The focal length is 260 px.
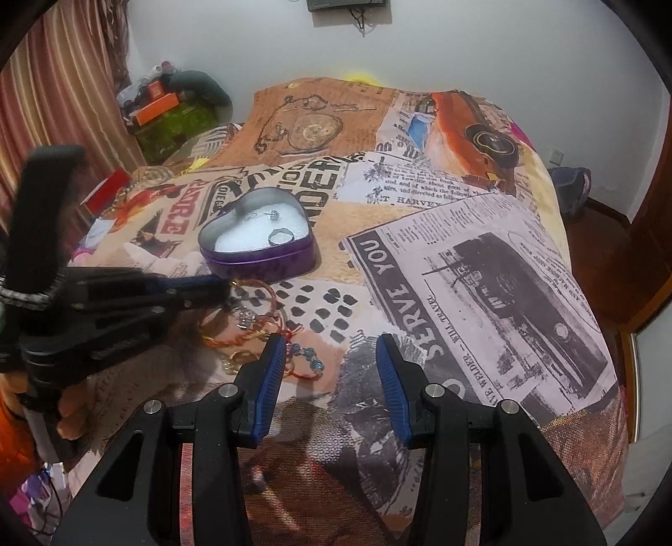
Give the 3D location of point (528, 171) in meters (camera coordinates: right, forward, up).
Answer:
(0.452, 0.417, 0.239)

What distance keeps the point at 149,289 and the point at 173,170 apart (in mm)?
1022

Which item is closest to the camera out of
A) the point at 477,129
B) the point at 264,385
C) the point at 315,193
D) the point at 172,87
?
the point at 264,385

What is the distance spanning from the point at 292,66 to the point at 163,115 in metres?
0.817

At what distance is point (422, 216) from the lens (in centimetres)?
24.0

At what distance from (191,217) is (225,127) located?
896 millimetres

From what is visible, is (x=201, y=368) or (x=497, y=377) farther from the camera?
(x=201, y=368)

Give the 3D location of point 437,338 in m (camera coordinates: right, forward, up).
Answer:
(0.071, 0.155, -0.039)

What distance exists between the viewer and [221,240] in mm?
208

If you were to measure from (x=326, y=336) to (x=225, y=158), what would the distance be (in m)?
0.557

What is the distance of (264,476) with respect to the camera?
90mm

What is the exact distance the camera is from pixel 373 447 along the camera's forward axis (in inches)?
4.02

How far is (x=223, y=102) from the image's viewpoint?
1373 mm

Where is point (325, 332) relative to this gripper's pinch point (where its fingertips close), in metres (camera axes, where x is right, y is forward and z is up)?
(-0.003, 0.043, 0.000)

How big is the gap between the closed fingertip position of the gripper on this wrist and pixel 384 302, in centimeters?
6.7

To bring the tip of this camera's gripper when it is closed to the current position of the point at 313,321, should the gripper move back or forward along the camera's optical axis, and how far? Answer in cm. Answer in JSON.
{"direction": "forward", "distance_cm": 5.0}

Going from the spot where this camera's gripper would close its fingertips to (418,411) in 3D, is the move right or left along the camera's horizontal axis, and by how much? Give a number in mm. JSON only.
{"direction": "right", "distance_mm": 26}

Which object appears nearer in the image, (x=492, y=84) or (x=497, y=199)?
(x=497, y=199)

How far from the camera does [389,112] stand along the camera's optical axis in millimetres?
509

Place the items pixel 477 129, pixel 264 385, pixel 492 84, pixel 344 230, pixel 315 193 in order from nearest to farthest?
pixel 264 385, pixel 344 230, pixel 315 193, pixel 477 129, pixel 492 84

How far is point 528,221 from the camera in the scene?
0.720 ft

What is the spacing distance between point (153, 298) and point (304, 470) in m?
0.117

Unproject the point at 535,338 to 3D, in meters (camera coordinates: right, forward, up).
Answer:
(0.143, 0.133, -0.042)

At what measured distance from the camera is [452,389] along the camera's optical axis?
0.419ft

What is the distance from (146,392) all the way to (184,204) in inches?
10.47

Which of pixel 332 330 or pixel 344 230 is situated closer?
pixel 332 330

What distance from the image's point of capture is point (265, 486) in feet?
0.283
